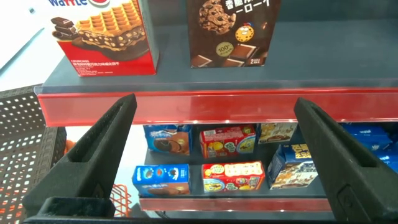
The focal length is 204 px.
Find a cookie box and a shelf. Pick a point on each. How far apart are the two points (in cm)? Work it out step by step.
Cookie box: at (233, 31), depth: about 20.9 cm
Shelf: at (323, 56), depth: about 25.1 cm
Gap in the image plane: about 12.1 cm
Depth gap = 25.1 - 20.9 = 4.2 cm
Straight-line distance = sqrt(gap in the image plane^2 + depth gap^2) = sqrt(12.1^2 + 4.2^2) = 12.8 cm
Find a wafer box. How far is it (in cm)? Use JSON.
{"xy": [102, 37], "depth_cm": 20.6}
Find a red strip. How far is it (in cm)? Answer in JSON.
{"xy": [205, 115], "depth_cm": 23.6}
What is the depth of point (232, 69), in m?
0.242
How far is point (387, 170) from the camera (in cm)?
7.6
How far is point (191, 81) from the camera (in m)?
0.230
